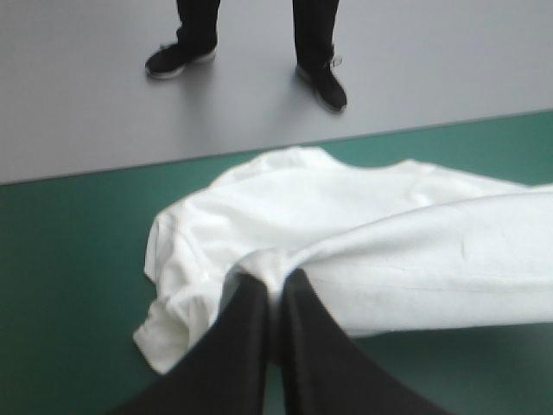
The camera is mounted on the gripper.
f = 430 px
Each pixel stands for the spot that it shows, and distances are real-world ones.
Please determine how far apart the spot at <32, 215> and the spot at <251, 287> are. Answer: Looks like 37.1 centimetres.
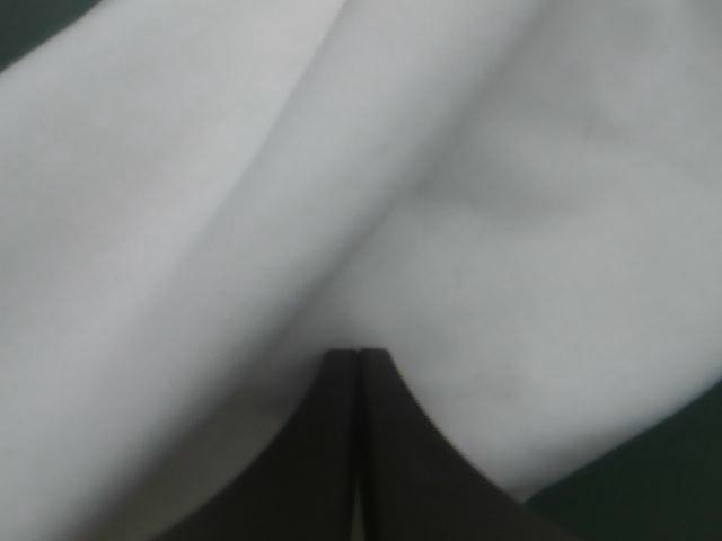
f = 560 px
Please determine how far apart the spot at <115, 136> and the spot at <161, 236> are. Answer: Looks like 2.2 centimetres.
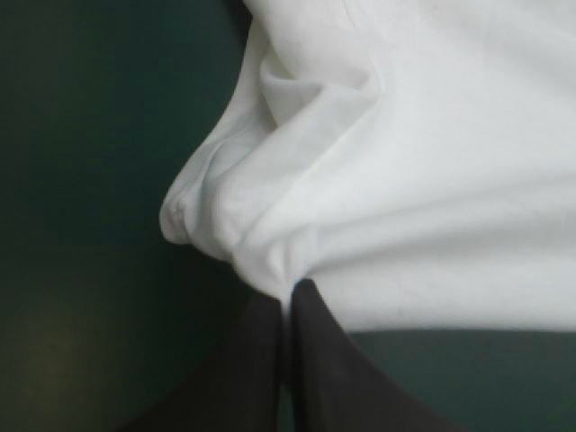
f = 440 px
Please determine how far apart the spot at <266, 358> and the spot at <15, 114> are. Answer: Looks like 19.1 centimetres.
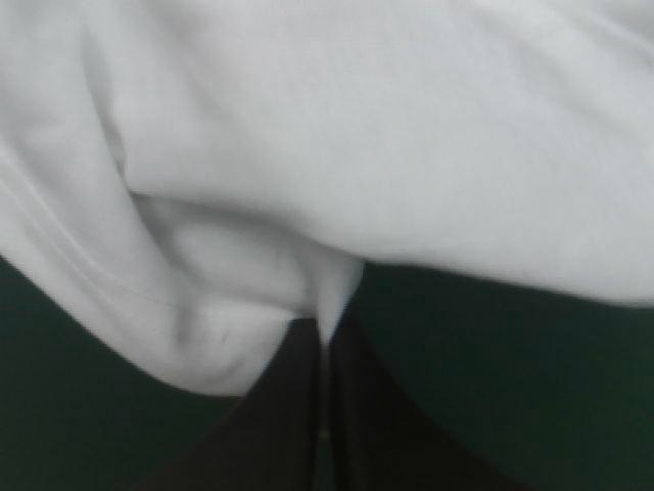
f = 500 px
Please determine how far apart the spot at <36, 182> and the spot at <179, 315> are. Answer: Looks like 4.3 centimetres.
